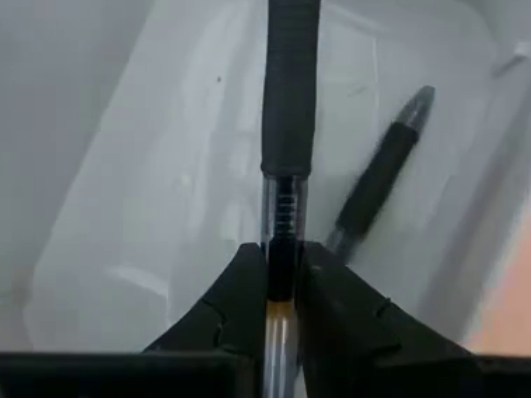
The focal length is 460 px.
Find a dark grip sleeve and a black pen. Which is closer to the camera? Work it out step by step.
Dark grip sleeve: at (293, 31), depth ≈ 8.9 cm
Black pen: at (370, 192), depth ≈ 15.1 cm
Depths: 8.9 < 15.1
Answer: dark grip sleeve
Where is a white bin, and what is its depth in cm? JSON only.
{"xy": [41, 216], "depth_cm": 16.6}
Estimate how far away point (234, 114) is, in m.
0.165
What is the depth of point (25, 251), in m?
0.167
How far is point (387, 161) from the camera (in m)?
0.151
